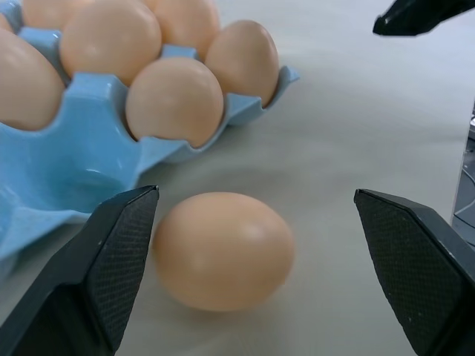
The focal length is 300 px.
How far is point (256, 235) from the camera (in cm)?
9.3
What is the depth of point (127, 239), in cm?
7.3
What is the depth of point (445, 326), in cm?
6.0
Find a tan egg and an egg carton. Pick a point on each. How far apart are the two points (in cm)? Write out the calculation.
Tan egg: pixel (223, 246), depth ≈ 8.9 cm
Egg carton: pixel (63, 168), depth ≈ 12.8 cm
Difference across the image ≈ 7.6 cm
Depth difference = 12.8 - 8.9 = 3.9 cm
Straight-line distance = √(difference across the image² + depth difference²) = √(7.6² + 3.9²) = 8.5 cm
